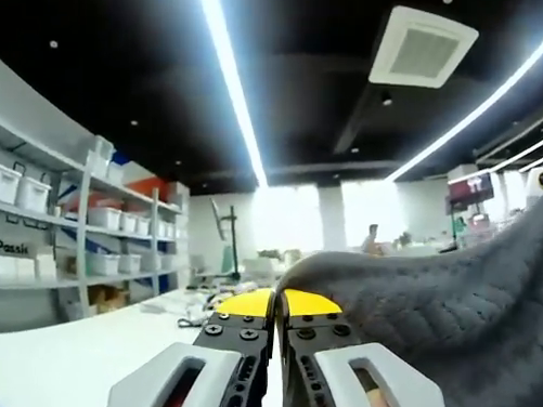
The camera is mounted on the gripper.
Check: point x=118, y=50 nearer than 2.8 feet to camera?
A) Yes
B) No
B) No
Can you tell how far point x=274, y=237 is from the camera?
A) 18.7 feet
B) 29.4 feet
A) 18.7 feet
From the camera's viewpoint, is point x=441, y=64 closer in than point x=280, y=162?
A) Yes
B) No
A) Yes
Not the pixel distance, the real one: how far is point x=441, y=64 from point x=230, y=114?
A) 5.3 feet
B) 8.6 feet
B) 8.6 feet
Which is closer: point x=443, y=148, point x=231, y=265?
A) point x=231, y=265
B) point x=443, y=148
A) point x=231, y=265
How much distance separates the camera from point x=230, y=114?
A) 15.7 feet
B) 9.4 feet
C) 26.3 feet
B) 9.4 feet
Give the 3D distance separating point x=274, y=237 and point x=280, y=162.
A) 10.6 feet
B) 6.5 feet
B) 6.5 feet
What's the 3D distance point x=231, y=265 to point x=118, y=50?
A) 1.1 feet
B) 2.1 feet
C) 7.6 feet
D) 4.0 feet
C) 7.6 feet
